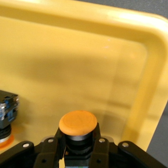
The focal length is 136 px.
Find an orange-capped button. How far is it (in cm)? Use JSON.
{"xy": [78, 123], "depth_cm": 13.1}
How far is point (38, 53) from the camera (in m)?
0.167
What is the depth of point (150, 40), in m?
0.133
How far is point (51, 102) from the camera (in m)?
0.186
